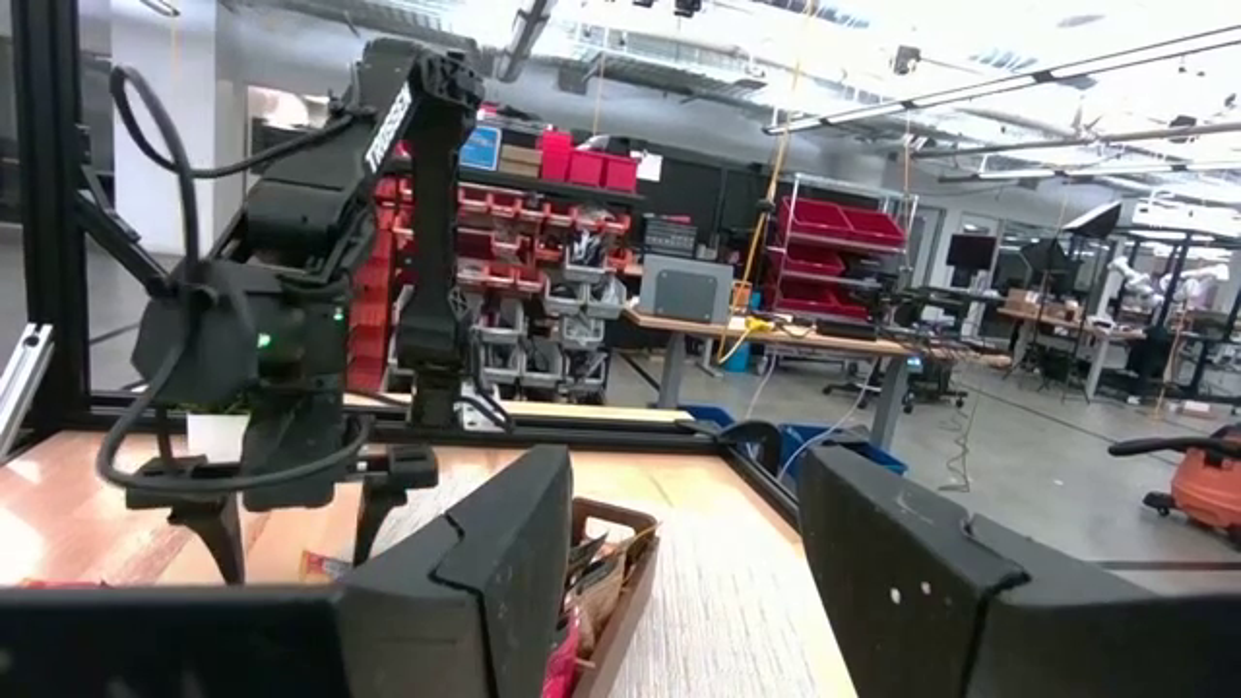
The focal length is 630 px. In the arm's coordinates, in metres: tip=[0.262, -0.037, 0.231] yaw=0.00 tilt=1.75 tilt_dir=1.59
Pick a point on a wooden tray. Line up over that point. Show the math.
Wooden tray: at (613, 514)
Spot straight below the gripper: below the image
Error right in the image ≈ 0.003 m
Error up in the image ≈ 0.369 m
Image right, in the arm's axes = (cos(yaw), sin(yaw)) = (cos(0.00), sin(0.00)) = (1.000, 0.000)
Image up, in the arm's axes = (-sin(yaw), cos(yaw)) = (0.000, 1.000)
Move = error right × image right + error up × image up = 0.003 × (1.000, 0.000) + 0.369 × (0.000, 1.000) = (0.003, 0.369) m
New position = tip + move = (0.262, -0.037) + (0.003, 0.369) = (0.265, 0.332) m
Length of the move = √(0.003² + 0.369²) = 0.369 m
Lined up before moving (within 0.02 m)? 0.369 ≥ 0.02, so no
